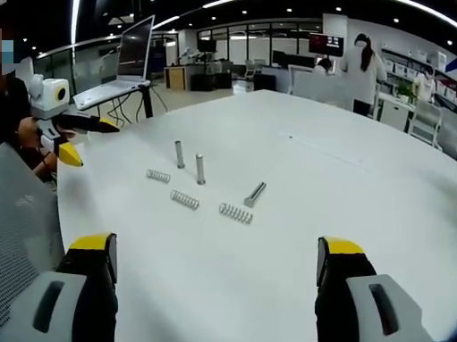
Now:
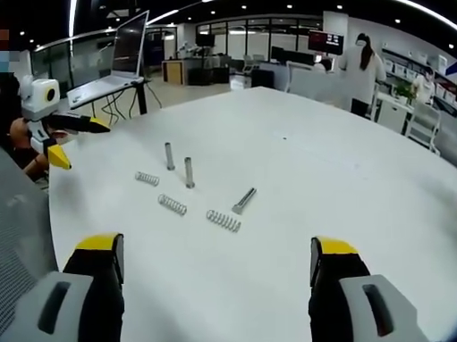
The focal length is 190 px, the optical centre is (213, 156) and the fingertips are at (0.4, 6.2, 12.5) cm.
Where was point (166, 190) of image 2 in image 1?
[178, 187]
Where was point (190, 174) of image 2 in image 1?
[201, 171]
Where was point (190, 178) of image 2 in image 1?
[201, 175]
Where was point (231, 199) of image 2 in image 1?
[242, 193]
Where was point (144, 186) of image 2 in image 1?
[155, 183]
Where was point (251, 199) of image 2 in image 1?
[262, 192]
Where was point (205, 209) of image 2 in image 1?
[217, 203]
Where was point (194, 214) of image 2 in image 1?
[206, 208]
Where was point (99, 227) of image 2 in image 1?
[106, 224]
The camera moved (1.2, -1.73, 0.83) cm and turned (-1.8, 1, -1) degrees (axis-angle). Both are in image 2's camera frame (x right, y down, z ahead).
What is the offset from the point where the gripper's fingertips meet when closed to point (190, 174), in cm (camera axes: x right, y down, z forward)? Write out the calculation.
Same point in image 1: (201, 171)
Lens distortion: small
Without the rotation = (201, 171) rotated by (1.8, -1, 1) degrees = (197, 165)
Parallax in y = 165 − 174 = -9 px, too small to triangulate
Depth ≈ 32.6 cm
Right of the camera = (x − centre x) × depth / focal length = (190 − 213) × 32.6 / 190 = -3.9 cm
Down from the camera = (y − centre y) × depth / focal length = (174 − 156) × 32.6 / 190 = 3.1 cm
Offset = (right, down, depth) − fingertips = (-3.9, 3.1, 32.6) − (0.4, 6.2, 12.5) = (-4.3, -3.1, 20.1) cm
Between the fingers? no
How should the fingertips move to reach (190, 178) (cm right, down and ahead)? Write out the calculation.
Same point in image 1: (201, 175)
Lens distortion: small
Without the rotation = (201, 175) rotated by (1.8, -1, 1) degrees = (197, 169)
Parallax in y = 169 − 178 = -9 px, too small to triangulate
Depth ≈ 33.0 cm
Right of the camera = (x − centre x) × depth / focal length = (190 − 213) × 33.0 / 190 = -4.0 cm
Down from the camera = (y − centre y) × depth / focal length = (178 − 156) × 33.0 / 190 = 3.8 cm
Offset = (right, down, depth) − fingertips = (-4.0, 3.8, 33.0) − (0.4, 6.2, 12.5) = (-4.4, -2.4, 20.5) cm
Between the fingers? no
